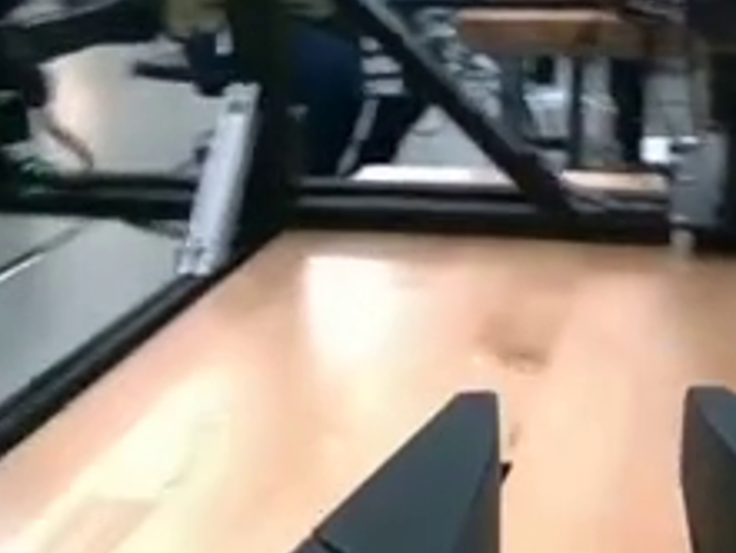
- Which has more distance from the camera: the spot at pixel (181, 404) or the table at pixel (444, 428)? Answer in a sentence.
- Seen from the camera, of the table at pixel (444, 428) and the spot at pixel (181, 404) the further one is the spot at pixel (181, 404).
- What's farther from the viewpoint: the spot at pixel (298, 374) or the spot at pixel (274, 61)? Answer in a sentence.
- Comparing how far the spot at pixel (298, 374) and the spot at pixel (274, 61) are from the camera, the farther is the spot at pixel (274, 61).
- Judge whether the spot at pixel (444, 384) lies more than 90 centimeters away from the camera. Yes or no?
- No.
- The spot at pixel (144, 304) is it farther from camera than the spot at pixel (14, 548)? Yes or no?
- Yes.
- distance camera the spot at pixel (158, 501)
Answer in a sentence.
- The spot at pixel (158, 501) sits 47.2 centimeters from the camera.
